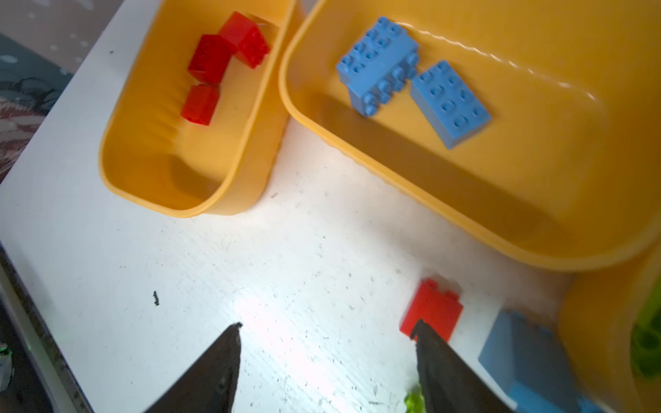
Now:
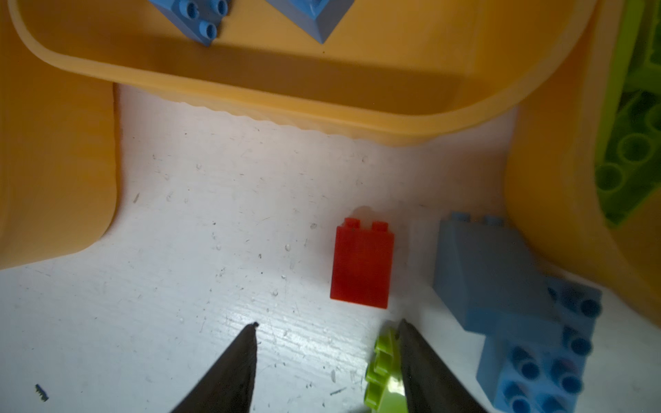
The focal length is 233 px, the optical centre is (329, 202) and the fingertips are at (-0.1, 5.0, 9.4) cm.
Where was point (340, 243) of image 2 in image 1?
[419, 293]
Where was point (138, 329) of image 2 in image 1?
[241, 286]
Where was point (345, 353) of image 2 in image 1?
[391, 376]
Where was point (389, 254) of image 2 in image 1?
[455, 318]
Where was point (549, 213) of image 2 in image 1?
[593, 345]
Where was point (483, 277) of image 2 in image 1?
[528, 366]
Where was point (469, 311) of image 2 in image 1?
[513, 382]
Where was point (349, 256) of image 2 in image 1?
[423, 305]
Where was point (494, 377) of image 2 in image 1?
out of view
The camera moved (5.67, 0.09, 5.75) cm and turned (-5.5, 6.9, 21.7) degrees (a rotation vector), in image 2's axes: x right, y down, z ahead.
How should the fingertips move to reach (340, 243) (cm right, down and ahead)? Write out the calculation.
Match in image 1: (419, 293)
Lens distortion: small
With the camera's turn undone = (419, 293) rotated by (5.5, -6.9, -21.7) degrees = (408, 234)
Parallax in x = 408 - 340 = 68 px
Pixels from centre = 408 - 329 = 79 px
Depth = (focal length * move right - pixels from centre * move ahead) / parallax = (233 * 5.67 - 79 * 5.75) / 68 = (1321.11 - 454.25) / 68 = 866.86 / 68 = 12.7 cm
Right of the camera = (x - centre x) * depth / focal length = (340 - 329) * 12.7 / 233 = 0.6 cm
Down from the camera = (y - centre y) * depth / focal length = (243 - 202) * 12.7 / 233 = 2.2 cm
From the fingertips = (right, down, depth) - fingertips = (0.6, 2.2, 12.7) - (-0.1, 5.0, 9.4) = (0.7, -2.8, 3.3) cm
Between the fingers? no
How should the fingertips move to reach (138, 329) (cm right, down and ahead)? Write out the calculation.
Match in image 1: (241, 286)
Lens distortion: small
With the camera's turn undone = (241, 286) rotated by (5.5, -6.9, -21.7) degrees = (246, 297)
Parallax in x = 246 - 138 = 108 px
Pixels from centre = 246 - 329 = -83 px
Depth = (focal length * move right - pixels from centre * move ahead) / parallax = (233 * 5.67 - (-83) * 5.75) / 108 = (1321.11 - (-477.25)) / 108 = 1798.36 / 108 = 16.7 cm
Right of the camera ≈ -13.7 cm
Down from the camera ≈ 8.6 cm
From the fingertips = (right, down, depth) - fingertips = (-13.7, 8.6, 16.7) - (-0.1, 5.0, 9.4) = (-13.6, 3.6, 7.3) cm
Between the fingers? no
